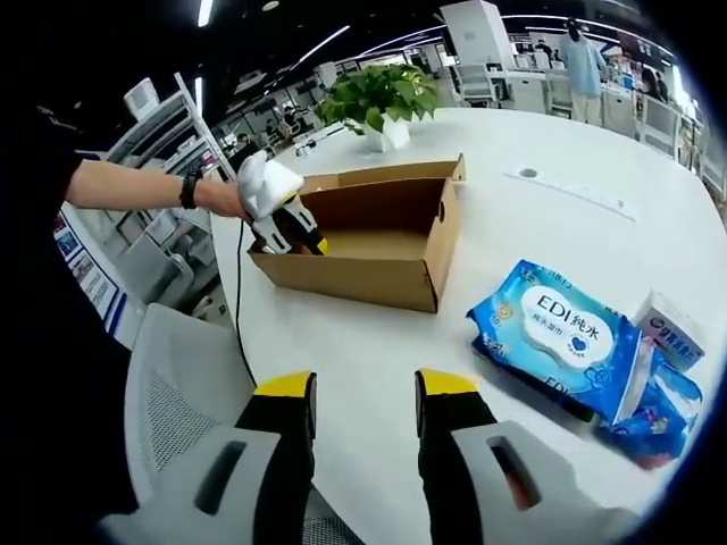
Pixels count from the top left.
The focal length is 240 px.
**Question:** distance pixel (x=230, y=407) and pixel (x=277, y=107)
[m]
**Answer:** 6.311 metres

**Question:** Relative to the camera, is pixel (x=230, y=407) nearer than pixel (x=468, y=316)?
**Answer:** No

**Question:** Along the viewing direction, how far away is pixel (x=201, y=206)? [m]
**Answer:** 0.307 metres

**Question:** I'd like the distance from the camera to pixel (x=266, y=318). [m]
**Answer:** 0.367 metres

